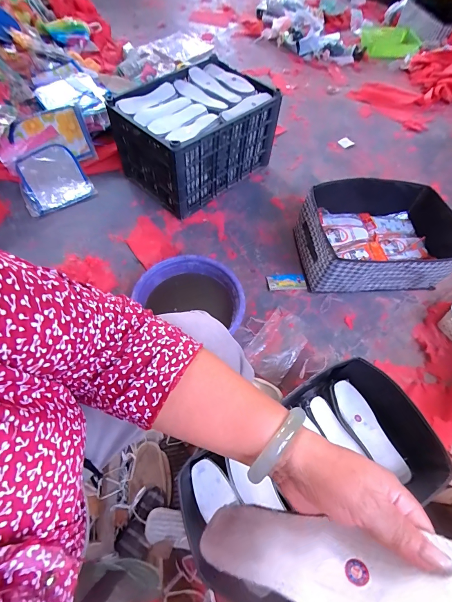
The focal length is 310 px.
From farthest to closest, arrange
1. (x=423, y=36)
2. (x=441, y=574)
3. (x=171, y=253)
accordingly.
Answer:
(x=423, y=36), (x=171, y=253), (x=441, y=574)

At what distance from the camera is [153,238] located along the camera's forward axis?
1032 mm

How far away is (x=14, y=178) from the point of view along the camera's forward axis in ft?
4.016

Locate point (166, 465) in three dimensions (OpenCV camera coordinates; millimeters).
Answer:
(-133, 365, 678)

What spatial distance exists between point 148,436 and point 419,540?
24.22 inches

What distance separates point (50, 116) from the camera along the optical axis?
1201mm

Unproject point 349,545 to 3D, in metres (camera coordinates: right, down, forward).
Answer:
(0.092, 0.183, 0.230)

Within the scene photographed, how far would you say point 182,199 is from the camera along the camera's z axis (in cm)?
101.3

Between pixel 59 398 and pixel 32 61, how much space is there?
1.847m

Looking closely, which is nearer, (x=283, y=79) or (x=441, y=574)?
(x=441, y=574)

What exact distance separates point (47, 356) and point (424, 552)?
29.8cm

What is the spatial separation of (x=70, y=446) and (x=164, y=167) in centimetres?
92.2

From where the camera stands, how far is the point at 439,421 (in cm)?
78.3

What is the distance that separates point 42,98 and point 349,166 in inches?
55.84

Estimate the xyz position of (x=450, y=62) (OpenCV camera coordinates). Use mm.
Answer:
(1209, -1284, 1648)

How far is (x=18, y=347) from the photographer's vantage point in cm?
21.0

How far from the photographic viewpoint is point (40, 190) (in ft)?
3.958

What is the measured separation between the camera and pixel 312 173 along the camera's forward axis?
1.235 meters

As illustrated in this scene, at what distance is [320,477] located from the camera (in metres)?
0.230

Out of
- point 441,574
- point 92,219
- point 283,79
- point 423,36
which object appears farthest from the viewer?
point 423,36

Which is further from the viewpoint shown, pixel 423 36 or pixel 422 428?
pixel 423 36

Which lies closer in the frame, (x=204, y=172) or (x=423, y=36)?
(x=204, y=172)

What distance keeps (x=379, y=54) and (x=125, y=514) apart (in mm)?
2502
